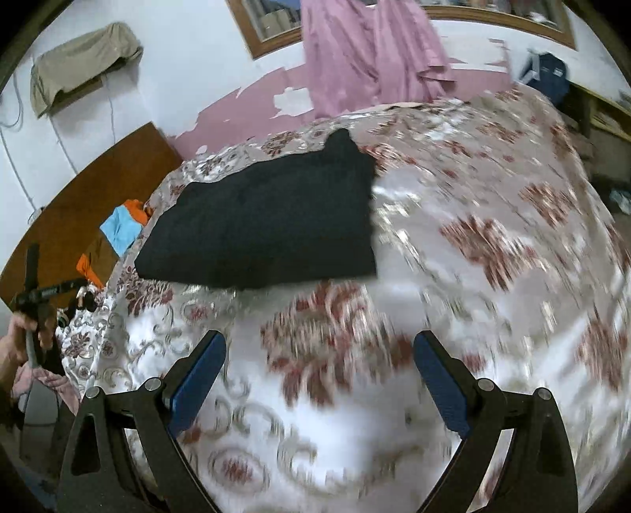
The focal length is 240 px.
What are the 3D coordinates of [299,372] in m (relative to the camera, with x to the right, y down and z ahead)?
(-0.019, 0.116, 0.248)

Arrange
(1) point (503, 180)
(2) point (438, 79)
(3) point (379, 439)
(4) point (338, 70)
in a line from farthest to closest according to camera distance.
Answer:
(4) point (338, 70), (2) point (438, 79), (1) point (503, 180), (3) point (379, 439)

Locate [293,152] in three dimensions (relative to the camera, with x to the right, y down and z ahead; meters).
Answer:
(-0.089, -0.424, 0.828)

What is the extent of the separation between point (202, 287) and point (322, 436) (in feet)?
1.136

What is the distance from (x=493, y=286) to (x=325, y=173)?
31.9 cm

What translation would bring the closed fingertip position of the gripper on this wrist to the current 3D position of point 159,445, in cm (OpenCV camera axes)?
(-4.2, 1.0, -9.0)

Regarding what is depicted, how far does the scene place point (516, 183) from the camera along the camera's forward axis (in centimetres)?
42.0

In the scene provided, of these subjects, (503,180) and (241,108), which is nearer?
(503,180)

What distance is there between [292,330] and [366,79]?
1105 millimetres

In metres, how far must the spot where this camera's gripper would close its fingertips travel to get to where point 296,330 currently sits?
0.165

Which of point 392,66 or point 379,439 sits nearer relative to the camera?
point 379,439

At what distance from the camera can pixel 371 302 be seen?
276 mm

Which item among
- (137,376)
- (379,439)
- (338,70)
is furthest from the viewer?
(338,70)

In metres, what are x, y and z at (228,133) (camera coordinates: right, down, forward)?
(-0.550, -0.825, 1.261)

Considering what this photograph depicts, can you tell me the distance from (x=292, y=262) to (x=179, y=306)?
0.851 ft

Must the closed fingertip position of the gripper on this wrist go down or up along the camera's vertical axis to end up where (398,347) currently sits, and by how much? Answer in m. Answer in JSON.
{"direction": "down", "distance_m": 0.047}

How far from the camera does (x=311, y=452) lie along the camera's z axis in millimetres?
191

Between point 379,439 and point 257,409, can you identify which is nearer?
point 379,439

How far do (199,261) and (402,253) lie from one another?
0.348 metres

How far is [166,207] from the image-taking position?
1.084 m

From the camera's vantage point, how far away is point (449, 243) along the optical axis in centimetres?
31.2

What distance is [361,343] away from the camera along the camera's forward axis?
247 mm

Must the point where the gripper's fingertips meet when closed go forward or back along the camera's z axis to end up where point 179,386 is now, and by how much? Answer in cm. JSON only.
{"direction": "back", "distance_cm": 6.3}

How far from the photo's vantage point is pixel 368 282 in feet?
0.958

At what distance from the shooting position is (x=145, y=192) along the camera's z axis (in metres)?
1.164

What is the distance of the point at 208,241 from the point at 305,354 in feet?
0.944

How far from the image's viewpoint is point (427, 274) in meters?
0.281
